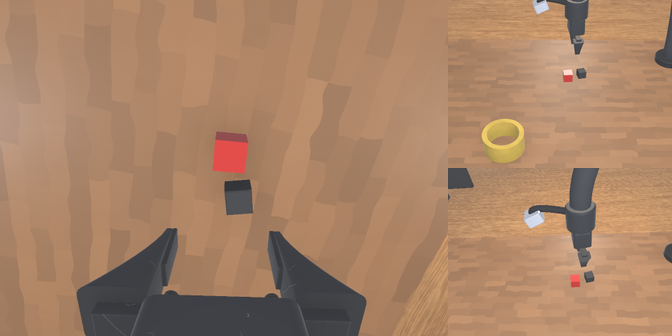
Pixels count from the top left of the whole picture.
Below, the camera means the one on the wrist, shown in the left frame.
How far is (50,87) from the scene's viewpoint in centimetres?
23.1

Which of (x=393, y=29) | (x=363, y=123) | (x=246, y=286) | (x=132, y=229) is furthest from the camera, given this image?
(x=246, y=286)

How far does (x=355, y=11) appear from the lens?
0.208 metres

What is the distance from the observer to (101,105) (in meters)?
0.236

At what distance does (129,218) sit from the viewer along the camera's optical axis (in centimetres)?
27.7

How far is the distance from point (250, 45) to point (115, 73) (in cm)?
11.1

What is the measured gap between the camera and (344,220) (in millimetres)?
276

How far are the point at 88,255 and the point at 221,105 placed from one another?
0.694 ft

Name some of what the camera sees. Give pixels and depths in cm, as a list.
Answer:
- block (238,197): 24.1 cm
- cube (230,152): 22.3 cm

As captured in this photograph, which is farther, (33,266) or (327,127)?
(33,266)

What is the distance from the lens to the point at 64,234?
0.936ft

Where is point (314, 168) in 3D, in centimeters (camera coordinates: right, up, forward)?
(8.3, 0.0, 25.5)

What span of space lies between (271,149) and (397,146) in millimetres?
112

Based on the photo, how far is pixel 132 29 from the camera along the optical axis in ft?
0.703

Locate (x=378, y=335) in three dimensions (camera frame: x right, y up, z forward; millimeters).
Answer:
(186, -202, 335)

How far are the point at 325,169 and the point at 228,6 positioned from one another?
158 millimetres

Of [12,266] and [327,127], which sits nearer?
[327,127]

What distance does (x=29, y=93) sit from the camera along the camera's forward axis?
0.233m
